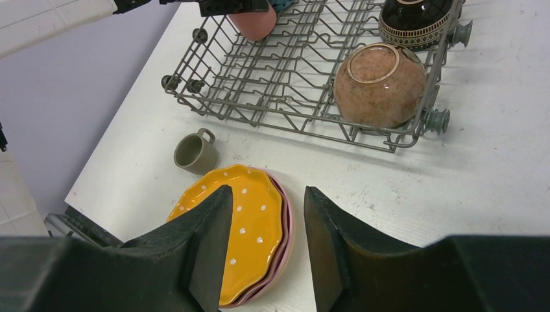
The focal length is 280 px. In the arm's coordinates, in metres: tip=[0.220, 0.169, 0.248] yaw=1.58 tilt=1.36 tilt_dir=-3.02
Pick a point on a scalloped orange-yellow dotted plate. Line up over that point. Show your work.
Scalloped orange-yellow dotted plate: pixel (257, 227)
Going straight down, the gripper lands at: (361, 251)
Error right in the picture ~ -0.123 m
Error up in the picture ~ 0.033 m
Picture right, in the arm's axes = (cos(yaw), sin(yaw)) = (cos(1.58), sin(1.58)) = (-0.009, 1.000)
Picture up, in the arm's axes = (-sin(yaw), cos(yaw)) = (-1.000, -0.009)
Move = error right * picture right + error up * picture up = -0.123 * (-0.009, 1.000) + 0.033 * (-1.000, -0.009) = (-0.032, -0.123) m
Target = tip + move = (0.220, 0.169) + (-0.032, -0.123) = (0.188, 0.046) m
Distance to move = sqrt((-0.032)**2 + (-0.123)**2) = 0.127 m
Already lined up (within 0.02 m)? 0.127 >= 0.02, so no
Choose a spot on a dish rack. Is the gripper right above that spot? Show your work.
Dish rack: pixel (258, 84)
Going straight down, the gripper lands at: (361, 251)
Error right in the picture ~ -0.154 m
Error up in the picture ~ 0.324 m
Picture right, in the arm's axes = (cos(yaw), sin(yaw)) = (cos(1.58), sin(1.58)) = (-0.009, 1.000)
Picture up, in the arm's axes = (-sin(yaw), cos(yaw)) = (-1.000, -0.009)
Move = error right * picture right + error up * picture up = -0.154 * (-0.009, 1.000) + 0.324 * (-1.000, -0.009) = (-0.323, -0.157) m
Target = tip + move = (0.220, 0.169) + (-0.323, -0.157) = (-0.103, 0.012) m
Distance to move = sqrt((-0.323)**2 + (-0.157)**2) = 0.359 m
Lined up (within 0.02 m)? 0.359 >= 0.02, so no
